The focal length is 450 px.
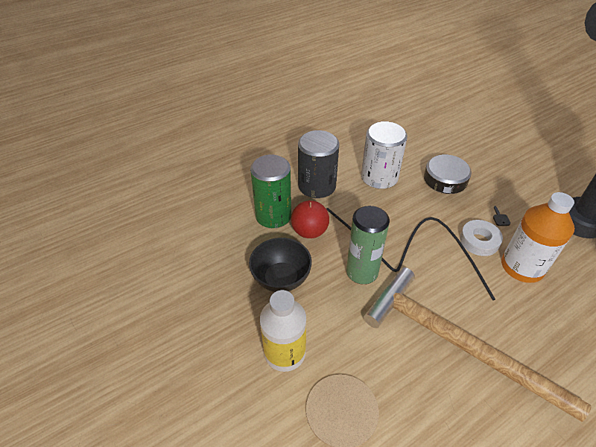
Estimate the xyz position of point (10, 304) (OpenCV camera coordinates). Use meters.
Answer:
(-0.450, 0.127, 0.709)

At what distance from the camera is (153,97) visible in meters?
1.103

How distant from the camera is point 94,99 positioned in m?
1.100

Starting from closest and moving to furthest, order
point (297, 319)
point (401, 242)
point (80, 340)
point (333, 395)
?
point (297, 319) → point (333, 395) → point (80, 340) → point (401, 242)

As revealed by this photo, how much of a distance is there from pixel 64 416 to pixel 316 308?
0.373 meters

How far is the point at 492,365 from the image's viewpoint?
62.2 cm

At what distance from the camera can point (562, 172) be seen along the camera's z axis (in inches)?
35.87

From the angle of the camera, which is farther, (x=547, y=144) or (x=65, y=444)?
(x=547, y=144)

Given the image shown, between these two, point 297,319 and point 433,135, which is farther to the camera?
point 433,135

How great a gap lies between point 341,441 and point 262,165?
1.389ft

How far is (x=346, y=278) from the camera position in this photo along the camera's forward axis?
2.425 ft

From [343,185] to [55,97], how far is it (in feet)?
2.467

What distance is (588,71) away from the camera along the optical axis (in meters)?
1.177

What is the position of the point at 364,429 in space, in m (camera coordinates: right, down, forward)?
(0.085, 0.262, 0.576)

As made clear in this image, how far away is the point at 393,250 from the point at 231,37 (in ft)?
2.866

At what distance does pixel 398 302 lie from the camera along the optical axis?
68.1 cm

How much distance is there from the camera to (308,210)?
29.87 inches
